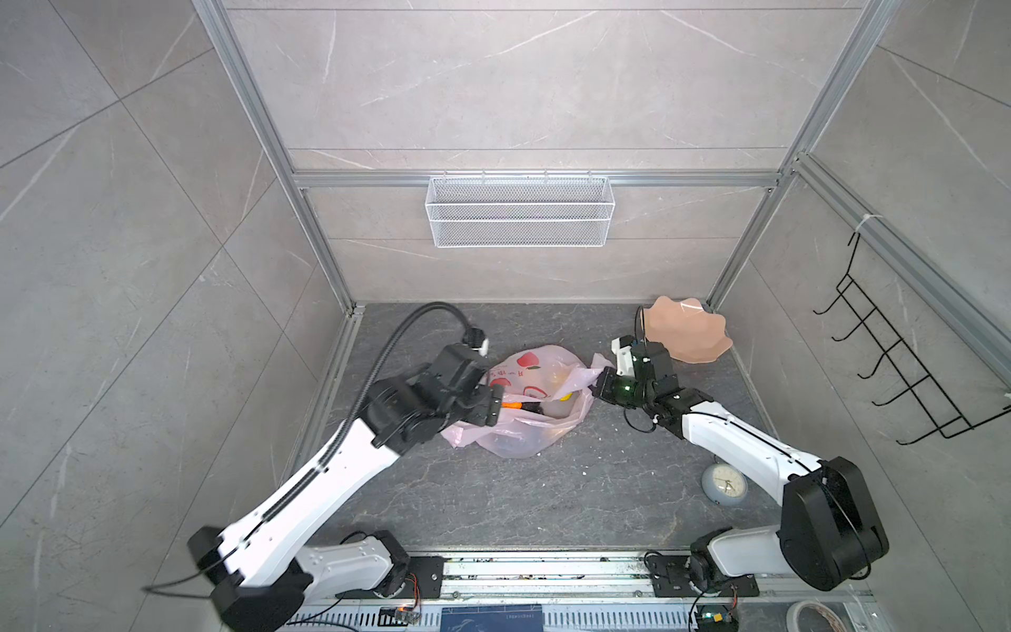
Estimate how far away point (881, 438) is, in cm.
71.9
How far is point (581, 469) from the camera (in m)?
0.891
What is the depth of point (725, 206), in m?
1.013
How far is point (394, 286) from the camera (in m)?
1.213
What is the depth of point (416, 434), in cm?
44.6
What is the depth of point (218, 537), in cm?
39.4
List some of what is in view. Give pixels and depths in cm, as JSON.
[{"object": "white tape roll", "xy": [793, 612], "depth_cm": 70.2}, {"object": "white wire mesh basket", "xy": [570, 218], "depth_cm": 95.1}, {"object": "black wire hook rack", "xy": [917, 378], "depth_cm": 64.7}]
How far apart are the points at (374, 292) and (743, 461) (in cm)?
108.5
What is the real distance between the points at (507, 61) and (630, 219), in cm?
49.0
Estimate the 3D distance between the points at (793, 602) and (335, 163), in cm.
133.8
